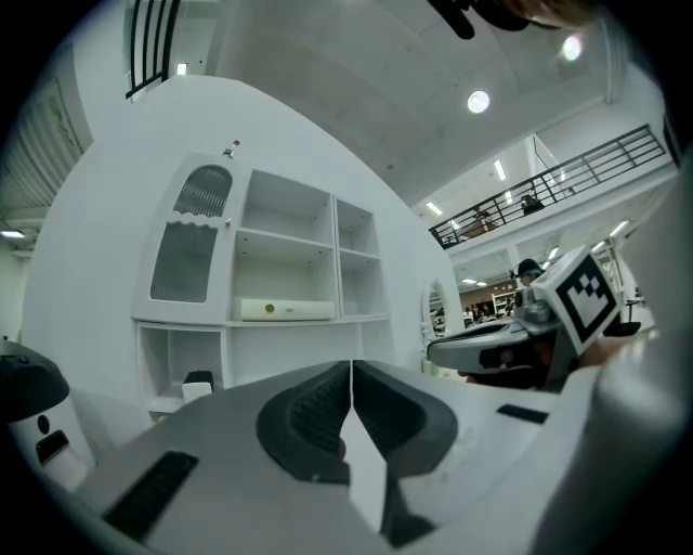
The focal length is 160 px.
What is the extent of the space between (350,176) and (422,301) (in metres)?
1.34

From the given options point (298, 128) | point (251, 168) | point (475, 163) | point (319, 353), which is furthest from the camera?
point (475, 163)

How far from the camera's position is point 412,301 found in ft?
4.38

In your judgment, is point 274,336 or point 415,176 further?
point 415,176

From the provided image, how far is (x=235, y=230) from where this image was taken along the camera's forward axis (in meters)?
0.48

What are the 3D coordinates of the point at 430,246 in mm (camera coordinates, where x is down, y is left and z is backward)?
(-359, -1037, -1930)

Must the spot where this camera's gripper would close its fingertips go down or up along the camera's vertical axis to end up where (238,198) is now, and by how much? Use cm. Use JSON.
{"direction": "up", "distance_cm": 33.4}

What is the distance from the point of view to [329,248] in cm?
70.5

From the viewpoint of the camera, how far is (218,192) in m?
0.46

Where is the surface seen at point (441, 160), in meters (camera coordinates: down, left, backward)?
(-3.055, -2.471, -3.491)

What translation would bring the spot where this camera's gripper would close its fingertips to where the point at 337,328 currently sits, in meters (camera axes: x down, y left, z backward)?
(0.249, 0.073, -0.767)

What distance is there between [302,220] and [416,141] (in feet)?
14.73

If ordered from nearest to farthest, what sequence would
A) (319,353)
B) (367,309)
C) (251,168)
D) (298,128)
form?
(251,168) < (319,353) < (367,309) < (298,128)

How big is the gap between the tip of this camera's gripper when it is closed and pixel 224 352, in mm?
479

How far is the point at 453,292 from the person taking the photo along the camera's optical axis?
1955 mm

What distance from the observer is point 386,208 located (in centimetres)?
154.8

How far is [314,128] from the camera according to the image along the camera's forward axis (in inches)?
51.87

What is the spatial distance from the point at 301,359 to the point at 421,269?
55.15 inches

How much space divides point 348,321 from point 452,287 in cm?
193.1

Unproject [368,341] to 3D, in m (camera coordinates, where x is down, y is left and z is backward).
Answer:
(0.388, -0.113, -0.892)

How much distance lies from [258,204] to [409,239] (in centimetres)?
143.3

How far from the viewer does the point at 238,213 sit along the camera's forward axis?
491mm

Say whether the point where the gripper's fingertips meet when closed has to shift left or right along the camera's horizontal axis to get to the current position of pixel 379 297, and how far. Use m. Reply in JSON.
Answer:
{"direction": "right", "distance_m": 0.151}

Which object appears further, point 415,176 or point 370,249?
point 415,176

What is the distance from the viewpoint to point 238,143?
2.010 feet

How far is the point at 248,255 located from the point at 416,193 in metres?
4.96

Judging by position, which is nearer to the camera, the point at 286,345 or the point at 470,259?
the point at 286,345
